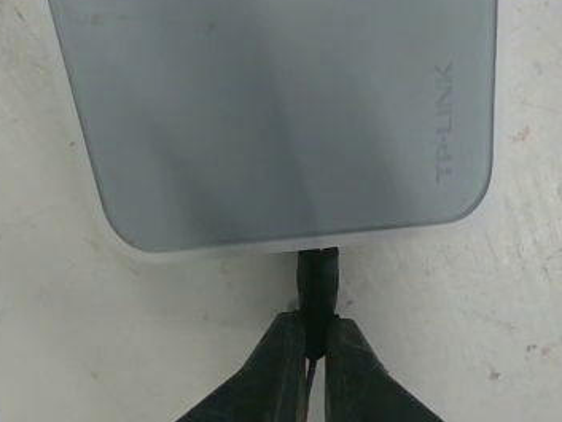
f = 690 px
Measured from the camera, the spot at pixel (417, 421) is 8 cm away.
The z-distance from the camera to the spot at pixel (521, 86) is 13 cm.
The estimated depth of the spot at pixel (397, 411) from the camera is 9 cm.
